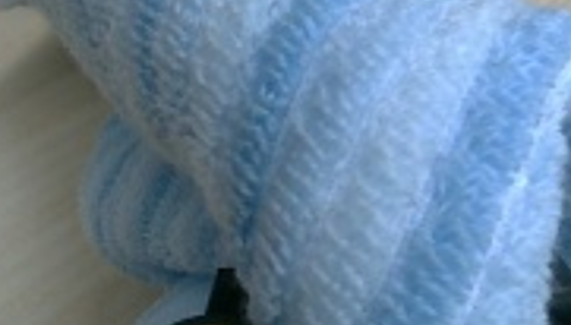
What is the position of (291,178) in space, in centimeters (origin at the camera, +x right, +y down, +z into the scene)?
(0.1, 0.2, 7.5)

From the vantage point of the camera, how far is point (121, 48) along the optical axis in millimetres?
97

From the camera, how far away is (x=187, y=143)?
0.289 feet

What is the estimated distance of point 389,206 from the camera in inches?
2.76

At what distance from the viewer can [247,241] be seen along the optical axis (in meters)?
0.079

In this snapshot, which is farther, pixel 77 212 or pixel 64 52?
pixel 64 52

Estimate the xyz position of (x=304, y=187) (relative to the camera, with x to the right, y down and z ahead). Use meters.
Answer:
(0.002, 0.003, 0.074)

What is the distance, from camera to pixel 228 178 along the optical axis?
81mm

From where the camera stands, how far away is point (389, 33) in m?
0.076

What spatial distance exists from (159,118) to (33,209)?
131 millimetres

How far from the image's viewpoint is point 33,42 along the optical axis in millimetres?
231

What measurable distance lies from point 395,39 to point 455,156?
15mm

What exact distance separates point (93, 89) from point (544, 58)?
18.0cm

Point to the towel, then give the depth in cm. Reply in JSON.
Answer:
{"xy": [395, 127], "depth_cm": 7.2}

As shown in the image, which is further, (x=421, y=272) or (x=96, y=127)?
(x=96, y=127)

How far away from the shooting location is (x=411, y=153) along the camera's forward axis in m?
0.071

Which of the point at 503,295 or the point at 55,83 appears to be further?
the point at 55,83

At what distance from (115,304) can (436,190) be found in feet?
0.504
